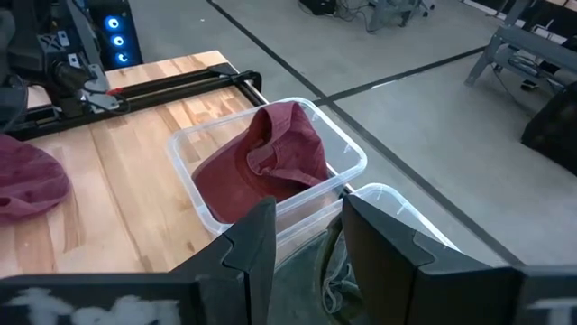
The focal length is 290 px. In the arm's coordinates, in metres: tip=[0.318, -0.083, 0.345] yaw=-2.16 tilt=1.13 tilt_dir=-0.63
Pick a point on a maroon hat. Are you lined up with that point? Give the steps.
Maroon hat: at (271, 158)
Where the gripper would land if it went straight down: below the picture
Error right in the picture ≈ -0.017 m
Error up in the picture ≈ 0.241 m
Picture right, in the arm's axes = (cos(yaw), sin(yaw)) = (cos(-2.16), sin(-2.16)) = (-0.556, -0.831)
Picture up, in the arm's axes = (-sin(yaw), cos(yaw)) = (0.831, -0.556)
Move = error right * picture right + error up * picture up = -0.017 * (-0.556, -0.831) + 0.241 * (0.831, -0.556) = (0.210, -0.120) m
Goal = tip + move = (0.318, -0.083) + (0.210, -0.120) = (0.528, -0.203) m
Length of the move = sqrt(0.210^2 + (-0.120)^2) = 0.242 m
Lined up (within 0.02 m)? 0.242 >= 0.02, so no
